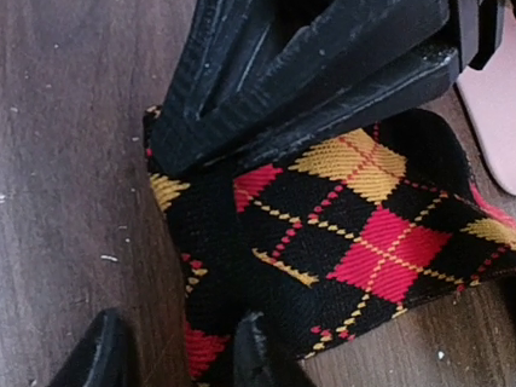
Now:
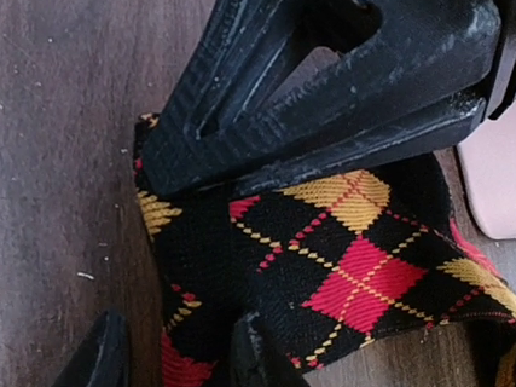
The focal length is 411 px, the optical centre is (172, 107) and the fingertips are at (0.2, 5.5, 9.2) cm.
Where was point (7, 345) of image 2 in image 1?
[39, 330]
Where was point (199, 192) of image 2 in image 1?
[205, 168]
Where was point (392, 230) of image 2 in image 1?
[411, 198]
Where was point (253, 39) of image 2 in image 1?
[236, 25]
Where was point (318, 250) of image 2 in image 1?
[338, 223]
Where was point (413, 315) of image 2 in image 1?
[443, 279]
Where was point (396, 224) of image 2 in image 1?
[416, 192]
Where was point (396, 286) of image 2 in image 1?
[423, 253]
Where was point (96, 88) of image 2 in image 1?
[103, 85]
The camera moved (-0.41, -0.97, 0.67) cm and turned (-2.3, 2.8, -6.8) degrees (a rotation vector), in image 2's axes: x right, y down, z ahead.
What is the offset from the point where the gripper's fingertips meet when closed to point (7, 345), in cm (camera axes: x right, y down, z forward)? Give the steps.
In image 1: (39, 330)
Lens distortion: too large to triangulate
Depth: about 8.3 cm
Right of the camera: about -4.0 cm
Down from the camera: about 5.8 cm
From the fingertips = (right, down, depth) - fingertips = (-4.0, 5.8, 8.3) - (0.2, 5.5, 9.2) = (-4.2, 0.3, -0.9) cm
Would the fingertips close on that exact spot? maybe
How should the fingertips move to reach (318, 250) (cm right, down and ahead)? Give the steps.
In image 1: (338, 223)
Lens distortion: too large to triangulate
Depth: about 12.1 cm
Right of the camera: about 4.7 cm
Down from the camera: about 4.6 cm
From the fingertips = (right, down, depth) - fingertips = (4.7, 4.6, 12.1) - (0.2, 5.5, 9.2) = (4.5, -0.9, 2.9) cm
Would the fingertips close on that exact spot? no
